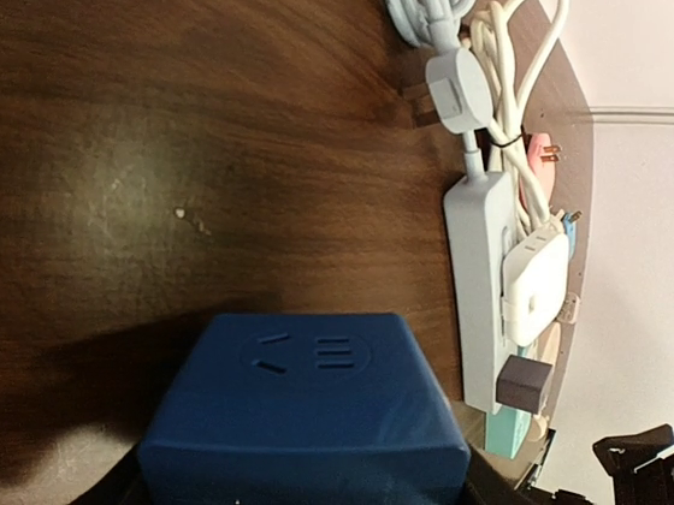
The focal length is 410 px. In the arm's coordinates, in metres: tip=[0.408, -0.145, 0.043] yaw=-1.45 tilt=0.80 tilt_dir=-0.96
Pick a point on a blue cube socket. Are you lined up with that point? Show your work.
Blue cube socket: at (321, 409)
Spot straight below the gripper: (219, 383)
Gap right in the picture ≈ -0.012 m (as if seen from straight overhead; perspective puts the point's pixel right of the landing spot)
Gap up in the picture ≈ 0.022 m (as if seen from straight overhead; perspective puts the point's pixel below the landing spot)
Picture right, in the arm's axes = (cos(yaw), sin(yaw)) = (cos(-1.45), sin(-1.45)) = (0.121, -0.993)
Picture up, in the arm's axes = (-sin(yaw), cos(yaw)) = (0.993, 0.121)
Move = gap right × picture right + gap up × picture up = -0.012 × (0.121, -0.993) + 0.022 × (0.993, 0.121) = (0.020, 0.015) m
Goal = tip + move = (0.408, -0.145) + (0.020, 0.015) = (0.428, -0.130) m
Length of the move = √(0.020² + 0.015²) = 0.025 m
Lined up (within 0.02 m)? 0.025 ≥ 0.02, so no
